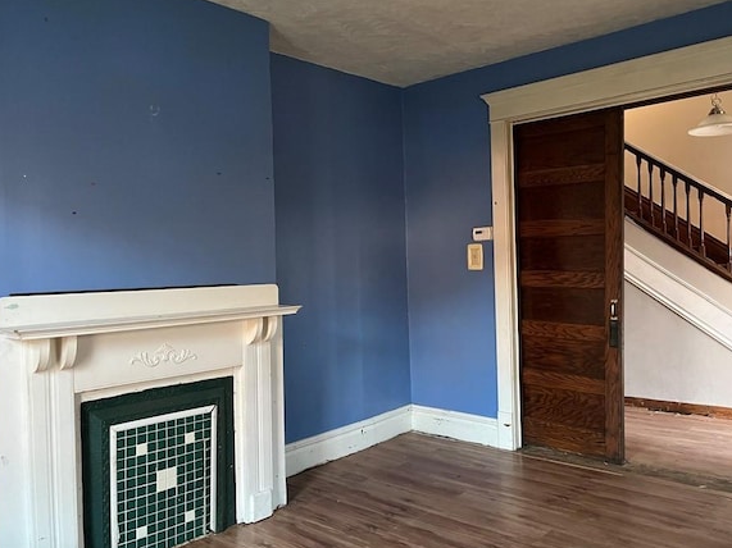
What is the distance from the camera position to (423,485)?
348 cm

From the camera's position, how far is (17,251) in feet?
7.75

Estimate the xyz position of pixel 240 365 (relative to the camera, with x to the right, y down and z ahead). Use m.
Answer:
(-0.61, 0.44, 2.99)

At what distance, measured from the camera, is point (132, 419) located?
8.65 feet

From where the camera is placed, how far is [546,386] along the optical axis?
4.04 meters

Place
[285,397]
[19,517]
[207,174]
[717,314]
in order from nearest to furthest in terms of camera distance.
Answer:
1. [19,517]
2. [207,174]
3. [285,397]
4. [717,314]

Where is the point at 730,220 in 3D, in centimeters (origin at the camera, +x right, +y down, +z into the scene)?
(328, -48, 549)

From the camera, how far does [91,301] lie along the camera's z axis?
8.28ft

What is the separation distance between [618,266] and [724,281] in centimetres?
193

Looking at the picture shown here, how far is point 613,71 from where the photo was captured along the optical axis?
3490 mm

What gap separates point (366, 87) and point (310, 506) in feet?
9.04

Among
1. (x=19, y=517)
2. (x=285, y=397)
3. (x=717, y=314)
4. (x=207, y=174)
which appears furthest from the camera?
(x=717, y=314)

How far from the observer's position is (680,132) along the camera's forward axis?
6123mm

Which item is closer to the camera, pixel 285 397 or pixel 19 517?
pixel 19 517

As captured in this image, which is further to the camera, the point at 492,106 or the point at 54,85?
the point at 492,106

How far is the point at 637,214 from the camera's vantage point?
5.74 m

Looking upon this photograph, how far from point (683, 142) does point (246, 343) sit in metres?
5.14

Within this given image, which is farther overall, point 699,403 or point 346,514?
point 699,403

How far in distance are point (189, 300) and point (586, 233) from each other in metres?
2.43

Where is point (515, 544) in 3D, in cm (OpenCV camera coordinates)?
(67, 121, 273)

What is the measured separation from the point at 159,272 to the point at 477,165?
2294mm

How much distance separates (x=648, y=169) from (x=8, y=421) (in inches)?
228

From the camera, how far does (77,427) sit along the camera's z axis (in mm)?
2459
